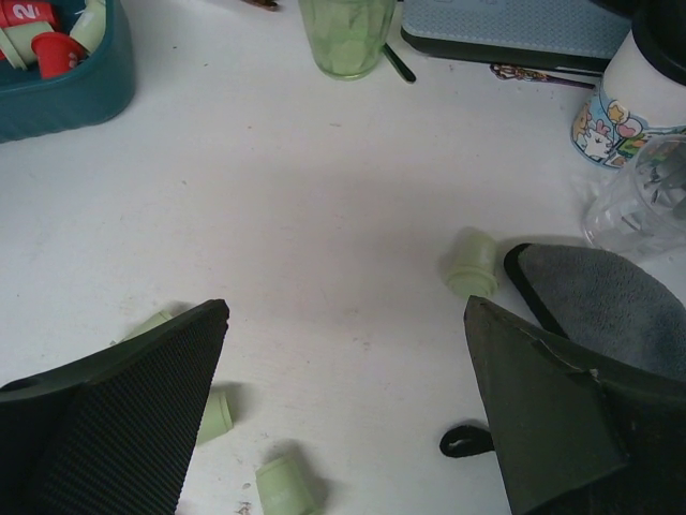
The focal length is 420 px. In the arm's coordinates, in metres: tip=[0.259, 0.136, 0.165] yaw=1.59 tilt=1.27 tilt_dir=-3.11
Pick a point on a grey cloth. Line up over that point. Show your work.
Grey cloth: at (611, 308)
Going straight down, the gripper lands at: (342, 371)
Gap right in the picture ~ 0.162 m
Gap up in the picture ~ 0.029 m
Picture right, in the arm's axes = (cos(yaw), sin(yaw)) = (cos(1.59), sin(1.59)) = (-0.019, 1.000)
Picture up, in the arm's axes = (-sin(yaw), cos(yaw)) = (-1.000, -0.019)
Move = gap right * picture right + gap up * picture up = 0.162 * (-0.019, 1.000) + 0.029 * (-1.000, -0.019) = (-0.032, 0.161) m
New position = tip + move = (0.259, 0.136) + (-0.032, 0.161) = (0.227, 0.297) m
Length of the move = sqrt((-0.032)**2 + 0.161**2) = 0.164 m
Lined up to begin with (within 0.02 m)? 0.164 >= 0.02, so no
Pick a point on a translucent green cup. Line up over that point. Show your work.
Translucent green cup: at (346, 31)
Going straight down, the gripper lands at: (342, 371)
Gap right in the picture ~ 0.004 m
Gap up in the picture ~ 0.245 m
Picture right, in the arm's axes = (cos(yaw), sin(yaw)) = (cos(1.59), sin(1.59)) = (-0.019, 1.000)
Picture up, in the arm's axes = (-sin(yaw), cos(yaw)) = (-1.000, -0.019)
Move = gap right * picture right + gap up * picture up = 0.004 * (-0.019, 1.000) + 0.245 * (-1.000, -0.019) = (-0.245, -0.001) m
New position = tip + move = (0.259, 0.136) + (-0.245, -0.001) = (0.014, 0.135) m
Length of the move = sqrt((-0.245)**2 + (-0.001)**2) = 0.245 m
Lined up to begin with (within 0.02 m)? 0.245 >= 0.02, so no
